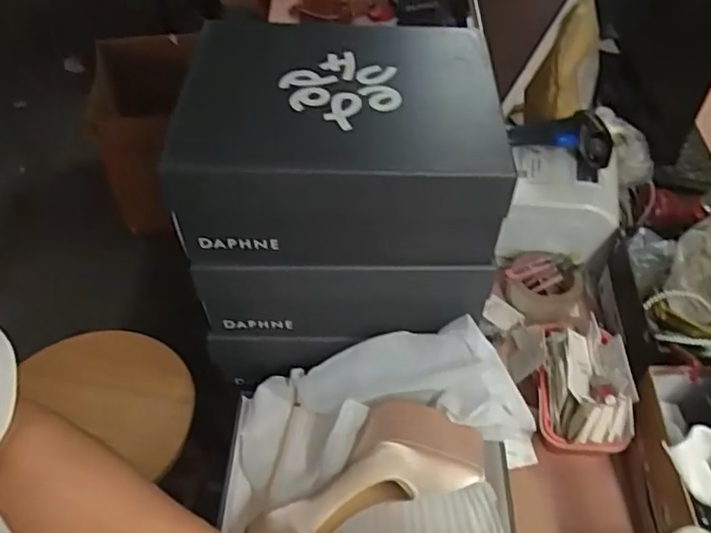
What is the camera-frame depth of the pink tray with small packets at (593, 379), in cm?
70.9
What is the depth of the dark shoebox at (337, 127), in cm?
61.0
